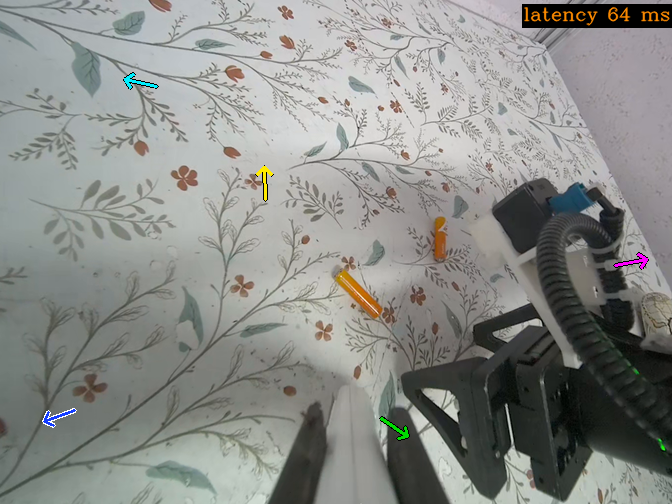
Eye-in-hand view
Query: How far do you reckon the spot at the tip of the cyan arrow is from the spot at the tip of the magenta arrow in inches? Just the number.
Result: 29
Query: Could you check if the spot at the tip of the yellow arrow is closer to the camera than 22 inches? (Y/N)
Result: Y
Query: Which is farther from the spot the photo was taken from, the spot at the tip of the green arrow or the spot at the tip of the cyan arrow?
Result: spot at the tip of the cyan arrow
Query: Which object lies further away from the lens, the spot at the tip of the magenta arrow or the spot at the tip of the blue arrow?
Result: spot at the tip of the magenta arrow
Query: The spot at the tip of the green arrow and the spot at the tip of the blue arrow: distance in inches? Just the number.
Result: 7
